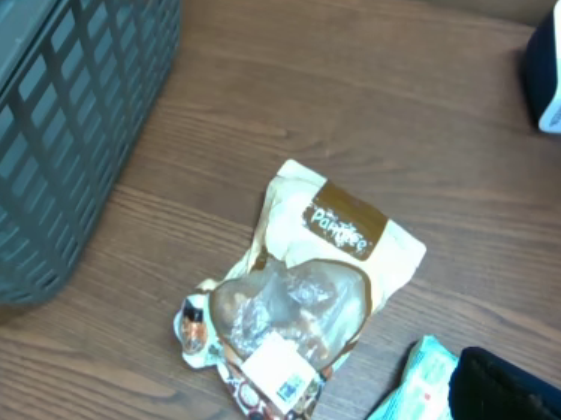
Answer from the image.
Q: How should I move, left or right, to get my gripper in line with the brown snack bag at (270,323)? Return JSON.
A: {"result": "right"}
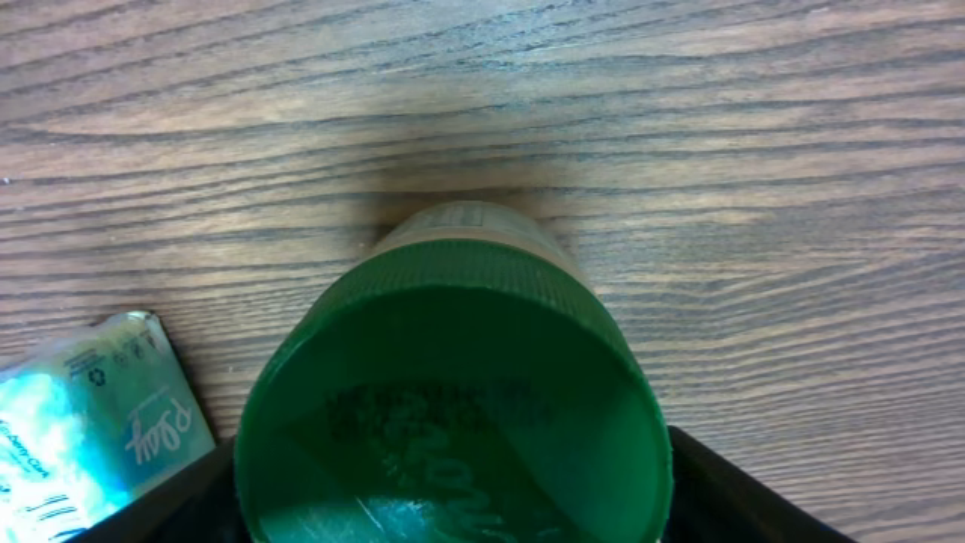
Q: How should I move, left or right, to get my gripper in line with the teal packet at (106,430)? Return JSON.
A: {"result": "left"}
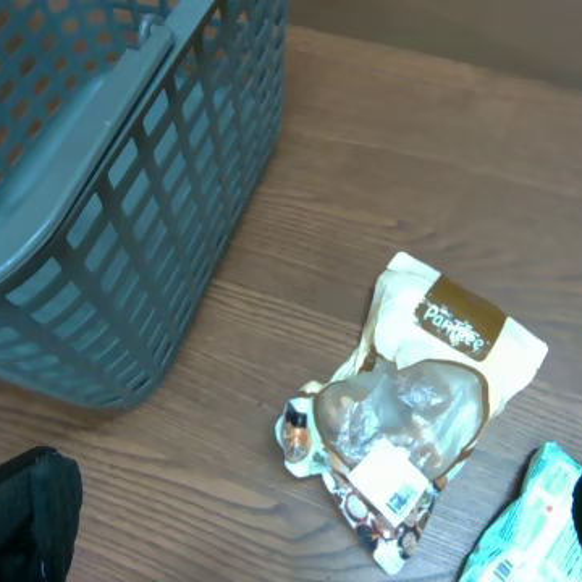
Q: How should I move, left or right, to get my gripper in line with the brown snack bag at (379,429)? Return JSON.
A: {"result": "right"}
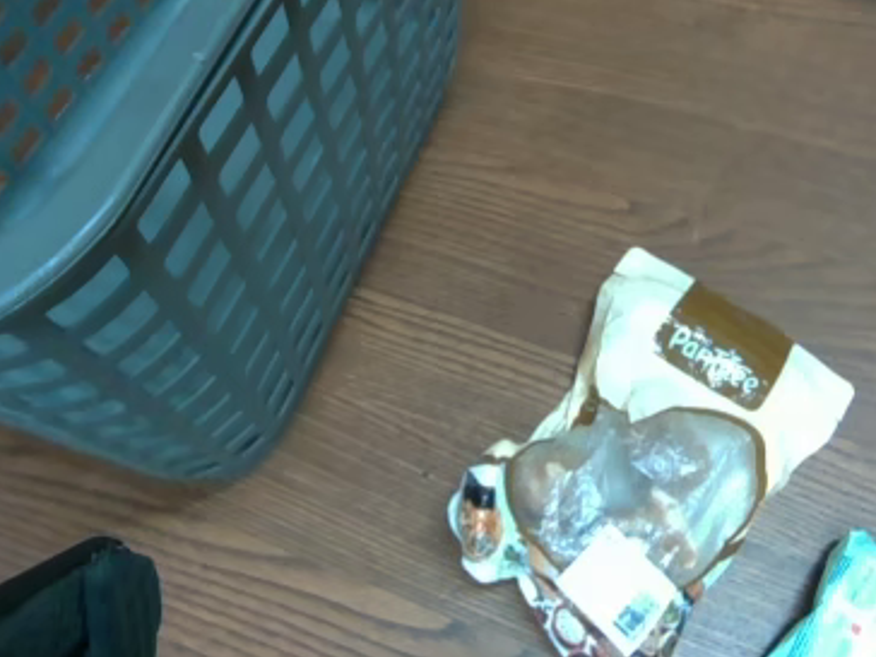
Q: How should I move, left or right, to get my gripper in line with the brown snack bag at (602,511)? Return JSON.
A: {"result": "right"}
